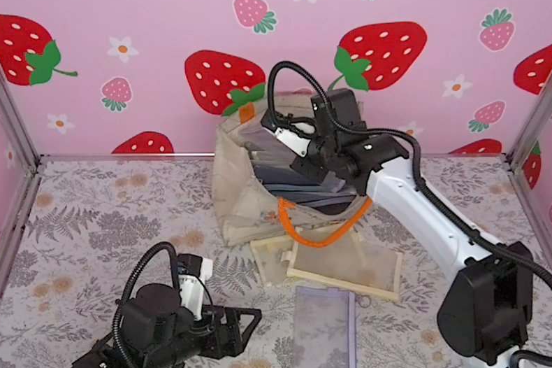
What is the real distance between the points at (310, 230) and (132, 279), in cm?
55.1
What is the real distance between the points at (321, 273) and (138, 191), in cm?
46.3
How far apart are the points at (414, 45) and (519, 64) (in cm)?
23.7
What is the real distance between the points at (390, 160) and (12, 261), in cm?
80.5
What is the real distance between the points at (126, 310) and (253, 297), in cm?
42.9
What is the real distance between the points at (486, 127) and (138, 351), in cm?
99.7
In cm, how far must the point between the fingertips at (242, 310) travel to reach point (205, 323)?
10.6
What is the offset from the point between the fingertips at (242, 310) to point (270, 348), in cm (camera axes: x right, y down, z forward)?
5.0, 9.5, 12.9
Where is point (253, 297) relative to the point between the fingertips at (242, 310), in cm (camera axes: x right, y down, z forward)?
2.1, 1.5, 20.2
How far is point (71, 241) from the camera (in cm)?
108.6
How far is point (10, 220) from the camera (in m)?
1.183
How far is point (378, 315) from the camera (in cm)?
97.8
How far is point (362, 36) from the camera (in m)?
1.038
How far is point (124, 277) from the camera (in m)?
1.037
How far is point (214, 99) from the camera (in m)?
1.159
